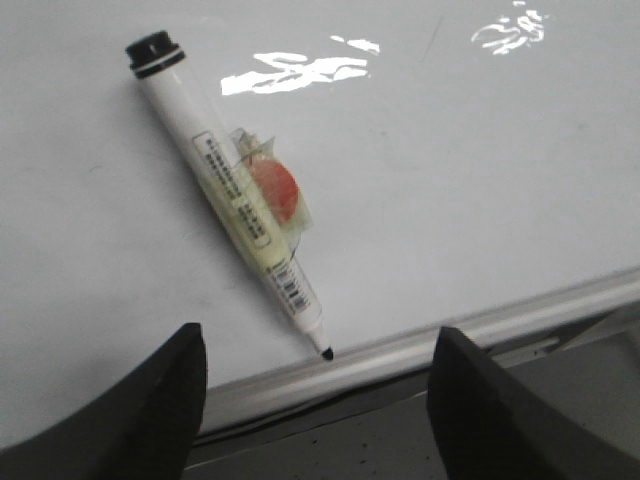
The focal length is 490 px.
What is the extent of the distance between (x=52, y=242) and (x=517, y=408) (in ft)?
0.507

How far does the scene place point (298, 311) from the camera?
0.179 meters

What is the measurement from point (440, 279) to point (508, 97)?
0.081 meters

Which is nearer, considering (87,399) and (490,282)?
(87,399)

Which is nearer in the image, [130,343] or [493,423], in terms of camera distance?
[493,423]

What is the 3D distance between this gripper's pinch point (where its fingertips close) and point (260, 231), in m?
0.056

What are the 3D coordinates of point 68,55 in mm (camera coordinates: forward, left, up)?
(151, 77, 50)

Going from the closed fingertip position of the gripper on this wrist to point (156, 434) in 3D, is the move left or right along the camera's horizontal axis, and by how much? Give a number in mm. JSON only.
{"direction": "left", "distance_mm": 26}

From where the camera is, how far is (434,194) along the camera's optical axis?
0.659 ft

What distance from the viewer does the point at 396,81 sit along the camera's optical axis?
0.179 metres

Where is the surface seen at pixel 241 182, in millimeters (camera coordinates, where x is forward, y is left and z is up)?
(151, 24, 12)

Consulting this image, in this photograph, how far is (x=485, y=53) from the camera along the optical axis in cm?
18.4

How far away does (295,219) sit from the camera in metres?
0.172

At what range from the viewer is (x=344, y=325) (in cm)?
21.3

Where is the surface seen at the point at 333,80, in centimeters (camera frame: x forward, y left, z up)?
(17.2, -0.4, 4.9)

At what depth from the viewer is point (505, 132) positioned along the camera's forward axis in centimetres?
19.9

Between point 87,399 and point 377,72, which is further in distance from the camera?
point 87,399

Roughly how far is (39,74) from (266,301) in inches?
4.37

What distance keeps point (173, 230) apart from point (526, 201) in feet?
0.485

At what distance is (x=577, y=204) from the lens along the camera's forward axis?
225mm

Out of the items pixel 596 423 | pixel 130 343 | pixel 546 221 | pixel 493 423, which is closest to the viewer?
pixel 493 423

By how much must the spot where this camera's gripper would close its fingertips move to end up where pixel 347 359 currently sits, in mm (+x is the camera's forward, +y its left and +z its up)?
(104, -12, -29)

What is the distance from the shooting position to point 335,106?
6.93 inches

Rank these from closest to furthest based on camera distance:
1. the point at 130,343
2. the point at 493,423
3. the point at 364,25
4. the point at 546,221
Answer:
the point at 493,423 → the point at 364,25 → the point at 130,343 → the point at 546,221

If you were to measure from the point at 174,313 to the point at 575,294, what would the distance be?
0.188 meters

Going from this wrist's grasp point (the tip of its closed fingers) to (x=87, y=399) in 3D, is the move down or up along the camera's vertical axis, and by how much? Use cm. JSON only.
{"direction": "down", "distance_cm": 3.7}

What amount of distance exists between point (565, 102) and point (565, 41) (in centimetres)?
2.4
